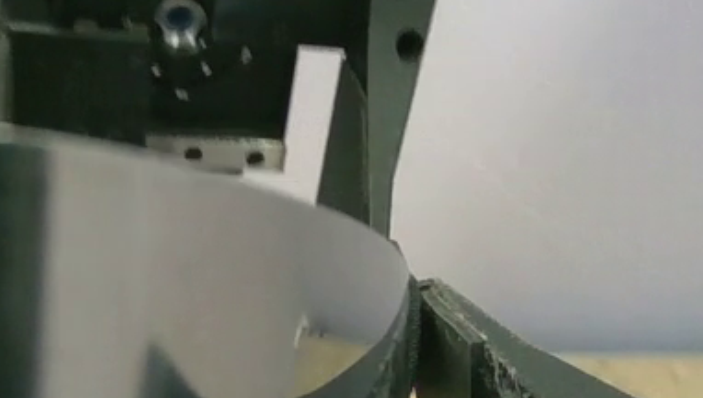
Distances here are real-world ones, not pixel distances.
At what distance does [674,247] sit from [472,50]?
292 mm

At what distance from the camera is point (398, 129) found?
0.212m

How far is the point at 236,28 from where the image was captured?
0.717 ft

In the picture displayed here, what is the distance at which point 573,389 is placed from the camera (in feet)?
0.310

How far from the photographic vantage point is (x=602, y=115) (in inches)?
28.88

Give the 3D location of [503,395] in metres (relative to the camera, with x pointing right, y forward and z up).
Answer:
(0.017, 0.093, -0.022)

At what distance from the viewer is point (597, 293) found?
82.9 cm

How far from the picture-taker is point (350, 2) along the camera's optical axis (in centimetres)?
22.7

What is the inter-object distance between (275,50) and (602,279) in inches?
26.16

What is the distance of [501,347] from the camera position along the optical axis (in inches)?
4.25

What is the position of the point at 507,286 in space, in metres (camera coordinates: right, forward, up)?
(0.152, 0.820, -0.088)

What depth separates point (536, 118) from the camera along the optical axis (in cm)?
73.1

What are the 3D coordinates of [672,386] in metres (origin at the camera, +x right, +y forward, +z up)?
(0.296, 0.775, -0.174)

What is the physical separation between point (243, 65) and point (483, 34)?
1.630ft

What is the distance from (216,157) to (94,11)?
0.182ft

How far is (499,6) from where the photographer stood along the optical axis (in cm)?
67.9
